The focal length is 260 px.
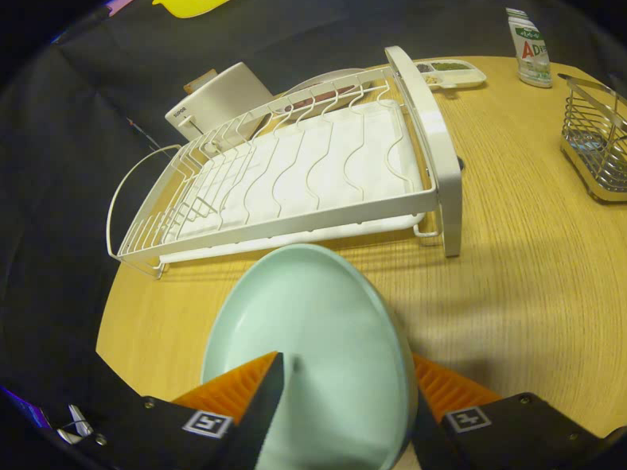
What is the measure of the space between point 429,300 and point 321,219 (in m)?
0.10

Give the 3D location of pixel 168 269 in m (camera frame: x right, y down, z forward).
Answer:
(-0.226, 0.057, 0.357)

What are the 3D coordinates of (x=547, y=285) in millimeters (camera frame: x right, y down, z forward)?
(161, 36, 123)

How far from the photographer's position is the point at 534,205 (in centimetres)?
16.6

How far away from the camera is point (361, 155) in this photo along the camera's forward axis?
0.956ft

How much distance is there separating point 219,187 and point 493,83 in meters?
0.50

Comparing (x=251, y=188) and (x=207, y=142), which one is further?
(x=207, y=142)

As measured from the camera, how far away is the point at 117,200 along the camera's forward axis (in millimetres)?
737

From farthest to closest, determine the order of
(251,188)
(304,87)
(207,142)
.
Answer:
(304,87) > (207,142) > (251,188)

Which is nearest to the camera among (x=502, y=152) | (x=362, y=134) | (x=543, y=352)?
(x=543, y=352)

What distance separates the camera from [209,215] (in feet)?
1.18

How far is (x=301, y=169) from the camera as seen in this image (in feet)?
1.05

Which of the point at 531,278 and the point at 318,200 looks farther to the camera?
the point at 318,200

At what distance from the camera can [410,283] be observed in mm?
184

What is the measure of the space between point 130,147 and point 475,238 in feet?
3.60

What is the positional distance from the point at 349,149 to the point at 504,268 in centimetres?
23.6

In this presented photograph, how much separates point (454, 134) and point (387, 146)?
0.283 feet

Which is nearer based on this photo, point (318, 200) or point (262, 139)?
point (318, 200)

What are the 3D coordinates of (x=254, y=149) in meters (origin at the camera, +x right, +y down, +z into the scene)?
(-0.102, -0.166, 0.414)

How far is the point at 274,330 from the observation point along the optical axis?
167 mm

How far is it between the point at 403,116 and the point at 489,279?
0.27 meters

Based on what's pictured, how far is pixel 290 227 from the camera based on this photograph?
0.601 ft

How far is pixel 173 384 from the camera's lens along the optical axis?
0.22m
